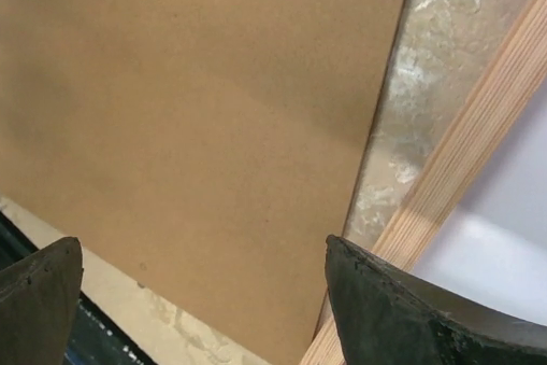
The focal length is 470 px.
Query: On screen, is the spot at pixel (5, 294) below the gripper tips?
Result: Yes.
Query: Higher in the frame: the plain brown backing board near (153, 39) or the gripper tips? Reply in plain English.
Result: The plain brown backing board near (153, 39) is higher in the frame.
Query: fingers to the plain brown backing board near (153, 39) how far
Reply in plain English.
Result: The fingertips are 0.134 m from the plain brown backing board near (153, 39).
